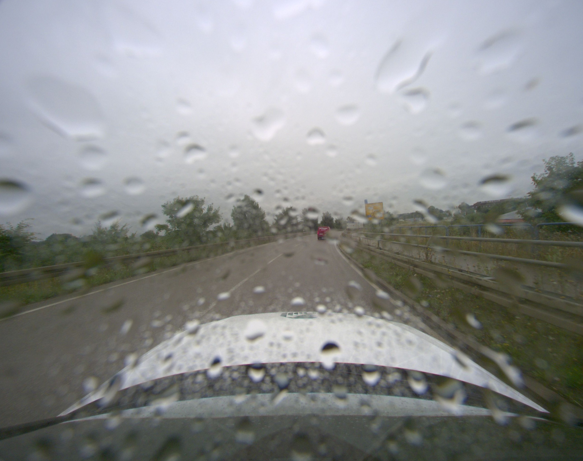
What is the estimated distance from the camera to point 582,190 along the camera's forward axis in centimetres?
1022

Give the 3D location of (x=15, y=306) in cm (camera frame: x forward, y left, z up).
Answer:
(467, 599, -163)

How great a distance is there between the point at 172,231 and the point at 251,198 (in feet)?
51.3

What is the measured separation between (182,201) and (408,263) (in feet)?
58.9

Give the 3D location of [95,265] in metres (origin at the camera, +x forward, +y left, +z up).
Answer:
(6.78, 6.22, -1.11)

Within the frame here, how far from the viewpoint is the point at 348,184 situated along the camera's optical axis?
48.3 m

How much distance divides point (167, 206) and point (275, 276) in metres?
15.1

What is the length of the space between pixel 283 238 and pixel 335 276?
93.3 ft

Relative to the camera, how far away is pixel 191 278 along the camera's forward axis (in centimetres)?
713

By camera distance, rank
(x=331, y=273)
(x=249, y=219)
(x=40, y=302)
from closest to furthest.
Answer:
(x=40, y=302), (x=331, y=273), (x=249, y=219)

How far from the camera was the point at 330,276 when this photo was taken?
712cm

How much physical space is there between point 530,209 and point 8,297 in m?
20.7

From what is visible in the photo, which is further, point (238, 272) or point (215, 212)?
point (215, 212)

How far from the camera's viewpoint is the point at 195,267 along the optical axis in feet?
31.0

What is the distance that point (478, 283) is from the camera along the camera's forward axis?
3.19m

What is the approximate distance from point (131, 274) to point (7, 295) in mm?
2865

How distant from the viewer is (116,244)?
13.7 meters

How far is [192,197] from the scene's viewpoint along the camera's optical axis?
19.0 m

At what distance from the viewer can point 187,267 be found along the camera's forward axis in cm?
916

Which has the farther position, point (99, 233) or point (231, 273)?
point (99, 233)

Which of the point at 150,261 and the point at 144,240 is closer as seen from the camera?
the point at 150,261

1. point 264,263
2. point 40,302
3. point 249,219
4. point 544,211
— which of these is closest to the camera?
point 40,302

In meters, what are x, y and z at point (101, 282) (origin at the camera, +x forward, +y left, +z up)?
(6.57, 5.85, -1.58)
